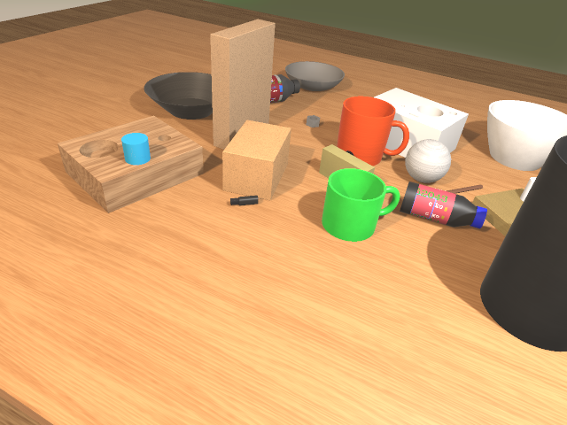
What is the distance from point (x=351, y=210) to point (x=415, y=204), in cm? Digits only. 11.9
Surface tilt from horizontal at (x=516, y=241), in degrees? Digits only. 89
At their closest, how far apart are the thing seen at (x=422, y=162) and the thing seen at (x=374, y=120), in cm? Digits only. 0.9
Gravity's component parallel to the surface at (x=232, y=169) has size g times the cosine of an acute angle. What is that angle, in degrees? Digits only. 0
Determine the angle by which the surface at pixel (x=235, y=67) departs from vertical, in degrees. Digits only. 0
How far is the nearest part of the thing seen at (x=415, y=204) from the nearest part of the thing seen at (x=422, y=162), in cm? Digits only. 4.5
